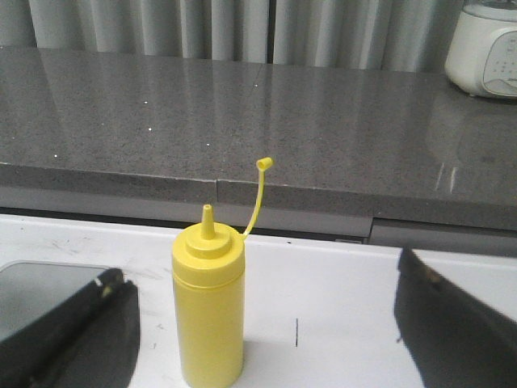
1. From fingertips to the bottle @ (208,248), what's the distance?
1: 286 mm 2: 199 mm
2
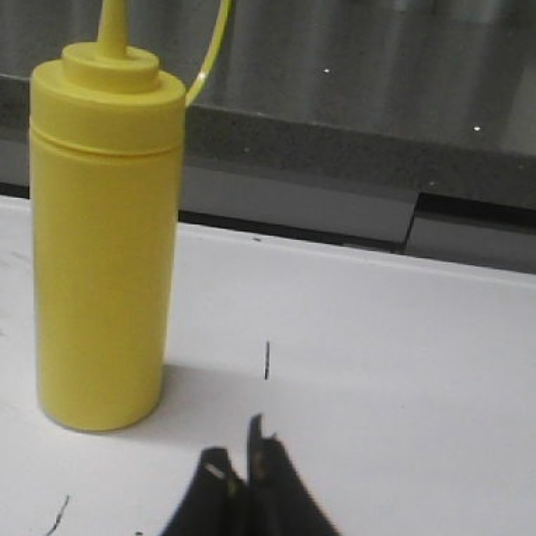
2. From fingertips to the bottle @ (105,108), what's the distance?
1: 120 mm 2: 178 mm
2
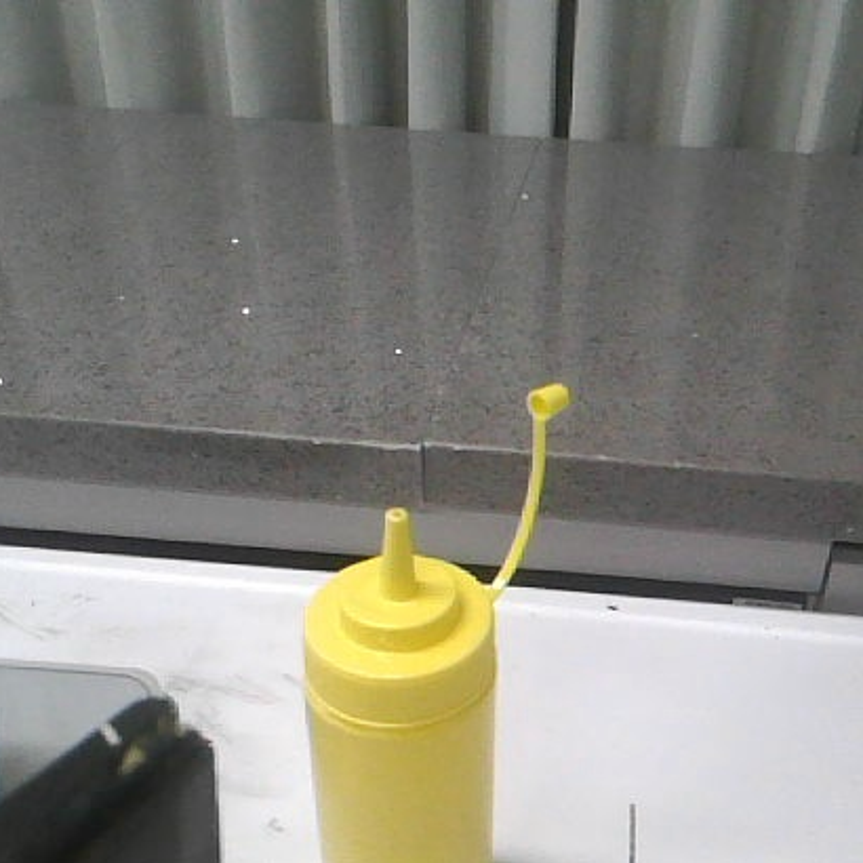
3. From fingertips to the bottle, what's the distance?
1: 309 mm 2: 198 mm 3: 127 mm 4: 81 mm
2
